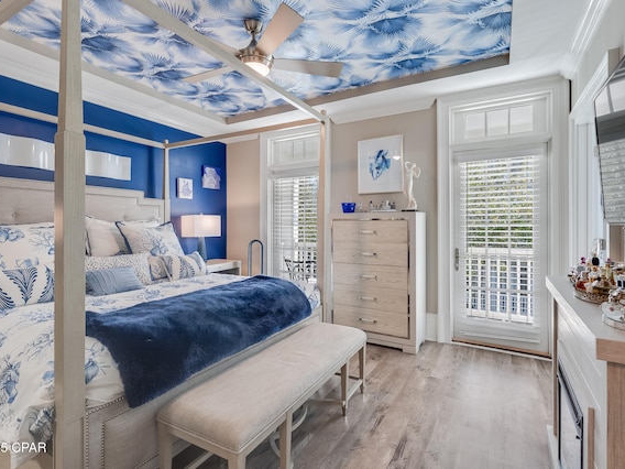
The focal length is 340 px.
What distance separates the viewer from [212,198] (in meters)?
4.68

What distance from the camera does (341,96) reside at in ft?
11.5

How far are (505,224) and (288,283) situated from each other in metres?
2.11

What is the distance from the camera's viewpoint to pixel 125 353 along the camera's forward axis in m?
1.38

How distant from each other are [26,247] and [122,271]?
585 mm

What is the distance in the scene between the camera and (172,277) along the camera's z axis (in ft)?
9.57

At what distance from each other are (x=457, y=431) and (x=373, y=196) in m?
2.38

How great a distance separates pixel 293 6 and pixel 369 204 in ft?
6.94

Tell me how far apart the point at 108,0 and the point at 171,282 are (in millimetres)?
1948

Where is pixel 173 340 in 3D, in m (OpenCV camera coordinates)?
(-0.63, 0.48, 1.54)

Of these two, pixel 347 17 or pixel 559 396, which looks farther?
pixel 347 17

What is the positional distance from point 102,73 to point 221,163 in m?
2.21

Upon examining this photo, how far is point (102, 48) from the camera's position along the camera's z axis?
105 inches

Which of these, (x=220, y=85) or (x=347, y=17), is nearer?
(x=347, y=17)

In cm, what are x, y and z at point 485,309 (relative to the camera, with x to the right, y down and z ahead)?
(170, 74, 325)

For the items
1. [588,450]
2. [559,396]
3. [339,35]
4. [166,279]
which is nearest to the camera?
[588,450]

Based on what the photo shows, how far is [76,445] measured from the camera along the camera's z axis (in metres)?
1.24

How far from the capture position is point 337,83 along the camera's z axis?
3301mm

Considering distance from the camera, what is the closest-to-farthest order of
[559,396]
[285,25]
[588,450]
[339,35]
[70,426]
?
1. [588,450]
2. [70,426]
3. [559,396]
4. [285,25]
5. [339,35]

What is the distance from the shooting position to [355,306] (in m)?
3.45

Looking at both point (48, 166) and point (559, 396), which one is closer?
point (559, 396)

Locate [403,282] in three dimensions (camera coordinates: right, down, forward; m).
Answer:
(0.87, 0.46, 3.19)

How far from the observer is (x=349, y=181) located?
3891mm
